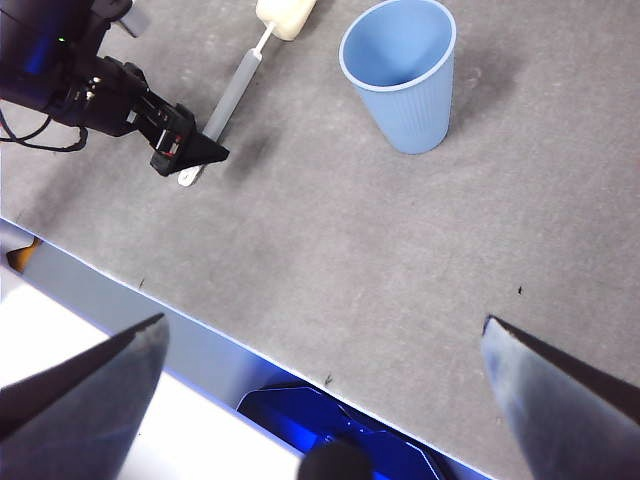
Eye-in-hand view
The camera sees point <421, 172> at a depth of 40.2 centimetres.
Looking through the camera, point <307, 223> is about 41.8 centimetres away.
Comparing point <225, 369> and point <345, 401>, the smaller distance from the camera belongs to point <345, 401>.
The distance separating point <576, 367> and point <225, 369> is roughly 127.2 centimetres.
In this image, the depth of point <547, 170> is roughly 36.7 centimetres.
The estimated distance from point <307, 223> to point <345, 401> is 16.0 centimetres.
